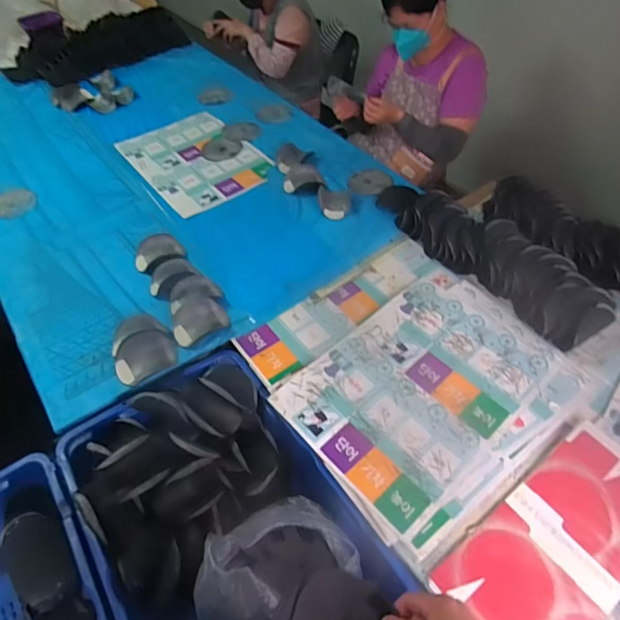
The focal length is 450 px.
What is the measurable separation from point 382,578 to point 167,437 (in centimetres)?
49.6

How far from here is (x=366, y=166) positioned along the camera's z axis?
161.1cm

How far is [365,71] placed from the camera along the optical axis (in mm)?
2503

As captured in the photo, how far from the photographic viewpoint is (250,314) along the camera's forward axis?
45.39 inches

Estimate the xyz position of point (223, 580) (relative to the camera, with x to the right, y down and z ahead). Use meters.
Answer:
(-0.148, 0.464, 0.771)

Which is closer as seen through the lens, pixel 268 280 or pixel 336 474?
pixel 336 474

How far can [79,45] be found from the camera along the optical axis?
217.3 centimetres

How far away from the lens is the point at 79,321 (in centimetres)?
117.5

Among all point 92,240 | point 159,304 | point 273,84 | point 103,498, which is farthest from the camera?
point 273,84

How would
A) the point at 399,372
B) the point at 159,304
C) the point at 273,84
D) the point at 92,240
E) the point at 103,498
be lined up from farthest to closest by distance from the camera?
1. the point at 273,84
2. the point at 92,240
3. the point at 159,304
4. the point at 399,372
5. the point at 103,498

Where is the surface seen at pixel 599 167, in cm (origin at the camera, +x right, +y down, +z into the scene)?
(106.6, -52.5, 165.2)

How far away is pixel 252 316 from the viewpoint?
3.775 feet

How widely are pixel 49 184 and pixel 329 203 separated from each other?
102.1 centimetres

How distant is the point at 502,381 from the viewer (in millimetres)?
1016

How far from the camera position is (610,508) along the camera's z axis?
2.799ft

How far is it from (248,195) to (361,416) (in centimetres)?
87.9

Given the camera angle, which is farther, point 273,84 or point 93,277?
point 273,84

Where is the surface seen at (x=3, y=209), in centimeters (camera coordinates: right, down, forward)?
(-102.4, -33.6, 150.1)

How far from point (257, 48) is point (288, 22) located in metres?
0.206

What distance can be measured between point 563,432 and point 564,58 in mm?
1645

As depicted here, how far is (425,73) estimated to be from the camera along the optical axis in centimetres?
173.4

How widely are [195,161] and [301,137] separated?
0.418 meters
